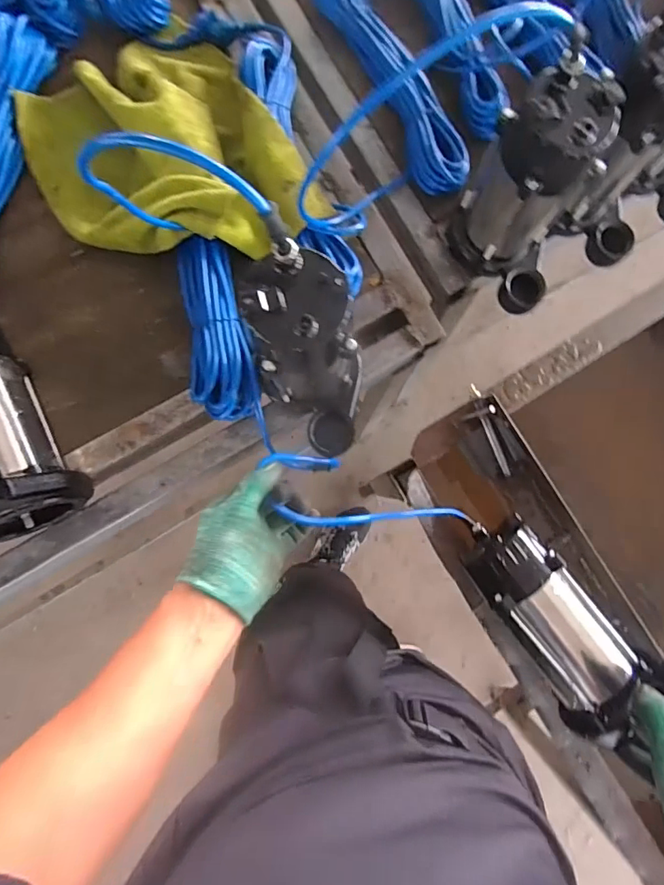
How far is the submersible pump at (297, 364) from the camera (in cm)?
48.9
